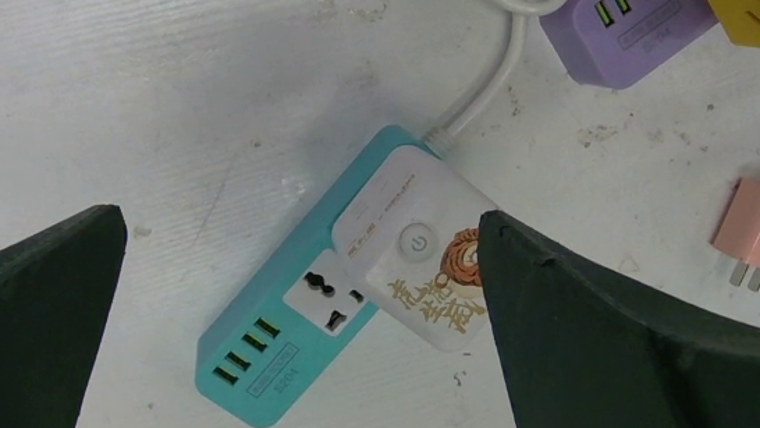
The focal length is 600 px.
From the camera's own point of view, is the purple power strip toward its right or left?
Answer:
Right.
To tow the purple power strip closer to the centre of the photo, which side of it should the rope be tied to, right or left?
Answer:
Left.
